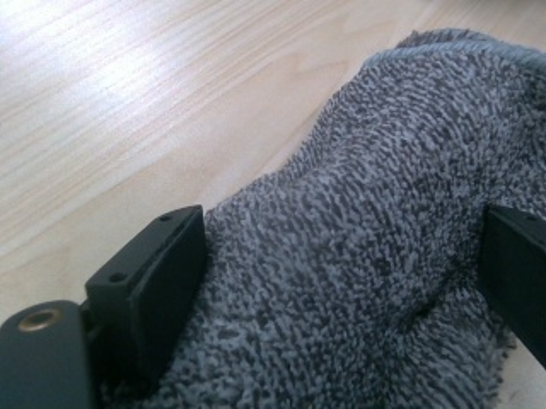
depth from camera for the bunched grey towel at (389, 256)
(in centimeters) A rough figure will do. 8 cm
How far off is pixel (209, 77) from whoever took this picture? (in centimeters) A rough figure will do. 17 cm
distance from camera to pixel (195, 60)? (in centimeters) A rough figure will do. 17 cm
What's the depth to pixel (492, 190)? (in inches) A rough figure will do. 3 in
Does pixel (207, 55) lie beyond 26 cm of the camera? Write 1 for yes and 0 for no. 0
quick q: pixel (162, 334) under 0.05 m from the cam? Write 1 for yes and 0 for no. 0
